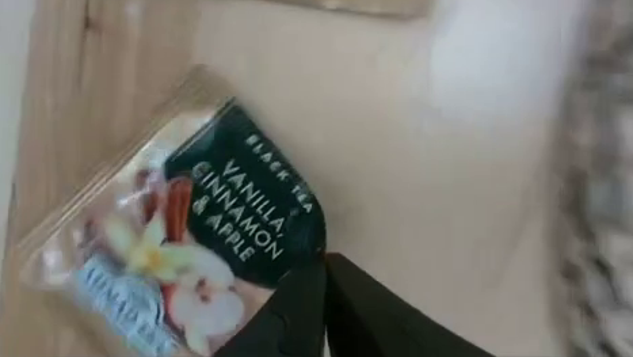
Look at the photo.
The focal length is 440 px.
How far does the spot at (60,221) lie from the point of view of this shot, in cm? Tell me briefly.
Answer:
Estimated at 10.7cm.
Estimate depth: the spot at (380,26). Measure in cm. Tell me briefly.
Answer:
I'd say 10.3cm.
Give me the range from the camera to the spot at (126,90). Measure in cm. Tell me briefly.
Answer:
Somewhere near 10.3cm.
